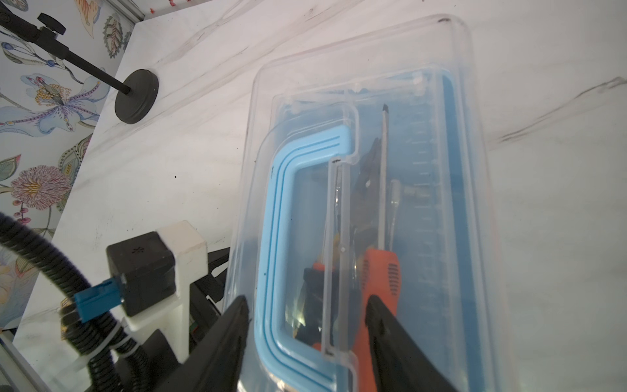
Operator: The blue handle at x=281, y=220 — how much sideways and how much up or down to line up (inches)?
Robot: 0.5 inches to the left; 0.4 inches up.
Operator: Give me the depth of the blue handle at x=281, y=220. [inches]
Robot: About 5.2 inches.
